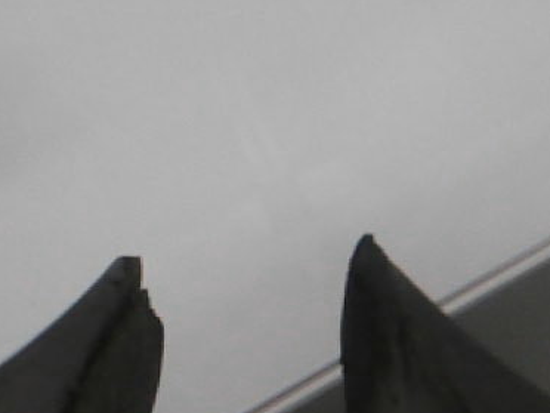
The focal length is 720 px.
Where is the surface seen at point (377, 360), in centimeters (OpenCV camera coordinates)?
(1.4, 2.1, 10.4)

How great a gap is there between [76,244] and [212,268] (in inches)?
3.16

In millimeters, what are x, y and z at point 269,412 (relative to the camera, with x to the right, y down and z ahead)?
(-4, 129, 475)

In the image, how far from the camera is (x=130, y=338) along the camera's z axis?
0.10 m

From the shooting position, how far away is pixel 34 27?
32.3 centimetres

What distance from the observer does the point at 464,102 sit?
0.44 meters

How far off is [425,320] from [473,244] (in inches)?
16.31

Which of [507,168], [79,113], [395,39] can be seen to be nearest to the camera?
[79,113]

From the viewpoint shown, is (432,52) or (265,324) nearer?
(432,52)

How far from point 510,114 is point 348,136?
117mm

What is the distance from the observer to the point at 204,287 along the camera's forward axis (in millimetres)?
421

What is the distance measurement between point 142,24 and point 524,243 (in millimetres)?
315

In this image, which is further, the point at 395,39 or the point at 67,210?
the point at 395,39

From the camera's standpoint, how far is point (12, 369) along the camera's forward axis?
0.09m

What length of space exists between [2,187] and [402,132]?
0.748 ft

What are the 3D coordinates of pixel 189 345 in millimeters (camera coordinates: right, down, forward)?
(-50, 81, 433)

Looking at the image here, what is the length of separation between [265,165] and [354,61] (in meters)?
0.08

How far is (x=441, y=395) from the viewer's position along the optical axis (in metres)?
0.08

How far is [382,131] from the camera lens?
428 mm

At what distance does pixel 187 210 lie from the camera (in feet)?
1.30

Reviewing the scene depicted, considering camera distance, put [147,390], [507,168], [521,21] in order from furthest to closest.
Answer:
[507,168], [521,21], [147,390]

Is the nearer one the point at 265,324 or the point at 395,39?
the point at 395,39

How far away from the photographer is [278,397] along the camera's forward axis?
479 millimetres
